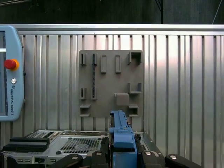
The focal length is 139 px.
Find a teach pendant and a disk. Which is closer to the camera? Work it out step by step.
Teach pendant: pixel (10, 74), depth ≈ 41.4 cm
Disk: pixel (120, 134), depth ≈ 13.8 cm
Comparison: 13.8 < 41.4
Closer to the camera: disk
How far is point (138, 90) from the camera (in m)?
0.429
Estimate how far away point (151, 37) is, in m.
0.454
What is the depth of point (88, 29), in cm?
45.5
